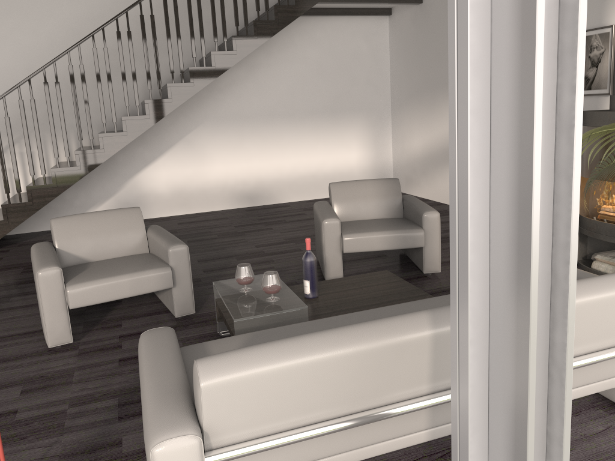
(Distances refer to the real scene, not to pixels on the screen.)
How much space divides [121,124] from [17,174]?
5.21ft

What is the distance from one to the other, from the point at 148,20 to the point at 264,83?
176cm

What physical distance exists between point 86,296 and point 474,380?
269cm

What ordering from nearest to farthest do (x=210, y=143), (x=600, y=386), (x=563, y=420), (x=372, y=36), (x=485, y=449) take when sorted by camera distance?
(x=563, y=420) → (x=485, y=449) → (x=600, y=386) → (x=210, y=143) → (x=372, y=36)

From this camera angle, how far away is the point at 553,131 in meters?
1.09

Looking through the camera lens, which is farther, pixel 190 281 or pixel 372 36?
pixel 372 36

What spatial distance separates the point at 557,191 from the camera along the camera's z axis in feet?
3.64

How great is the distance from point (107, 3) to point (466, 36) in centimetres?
682

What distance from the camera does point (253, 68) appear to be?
756cm

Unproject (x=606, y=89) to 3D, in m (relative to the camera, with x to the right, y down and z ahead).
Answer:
(2.60, -1.05, 4.62)

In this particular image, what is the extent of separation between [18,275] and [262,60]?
430cm

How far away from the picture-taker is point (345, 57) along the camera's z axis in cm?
799

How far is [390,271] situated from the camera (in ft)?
14.7

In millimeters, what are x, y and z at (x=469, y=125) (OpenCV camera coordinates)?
(340, -177, 1117)

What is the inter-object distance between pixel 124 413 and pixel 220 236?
3621 mm

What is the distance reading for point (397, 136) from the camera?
27.1 feet

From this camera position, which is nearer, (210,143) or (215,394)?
(215,394)

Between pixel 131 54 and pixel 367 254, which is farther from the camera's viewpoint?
pixel 131 54

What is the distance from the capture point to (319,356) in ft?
5.07

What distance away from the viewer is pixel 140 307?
13.1 ft

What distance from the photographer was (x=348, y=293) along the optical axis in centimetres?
328

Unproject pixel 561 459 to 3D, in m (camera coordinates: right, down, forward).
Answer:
(0.57, 0.56, 1.19)

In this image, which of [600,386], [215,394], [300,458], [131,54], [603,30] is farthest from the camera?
[131,54]
